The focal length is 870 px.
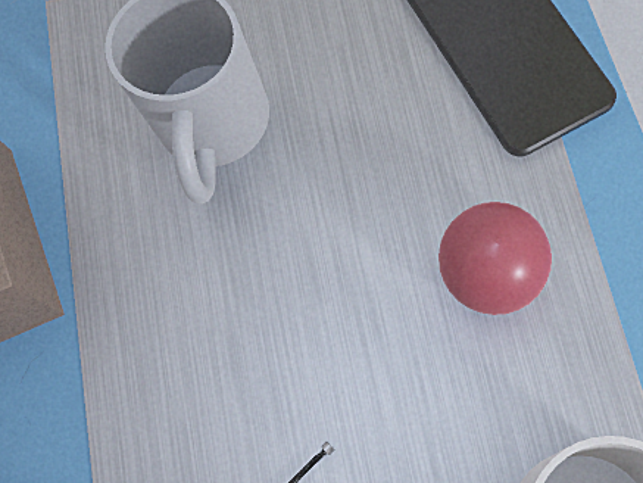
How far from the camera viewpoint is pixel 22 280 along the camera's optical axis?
44.0cm

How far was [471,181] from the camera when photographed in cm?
47.6

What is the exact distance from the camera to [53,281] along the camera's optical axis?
48.7 cm

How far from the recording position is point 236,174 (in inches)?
19.43

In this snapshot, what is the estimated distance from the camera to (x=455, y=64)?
490 mm

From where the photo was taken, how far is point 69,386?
470 mm

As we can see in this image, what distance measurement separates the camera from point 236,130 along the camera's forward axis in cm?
46.8

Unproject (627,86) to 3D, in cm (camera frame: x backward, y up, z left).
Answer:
(-146.2, 27.0, -53.4)

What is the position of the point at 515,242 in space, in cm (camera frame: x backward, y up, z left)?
(-40.5, -0.1, -9.2)

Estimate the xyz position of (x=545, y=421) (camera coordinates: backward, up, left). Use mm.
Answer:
(-433, -91, -113)

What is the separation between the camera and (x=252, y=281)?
47.4 cm

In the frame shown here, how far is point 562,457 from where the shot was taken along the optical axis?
1.150 feet
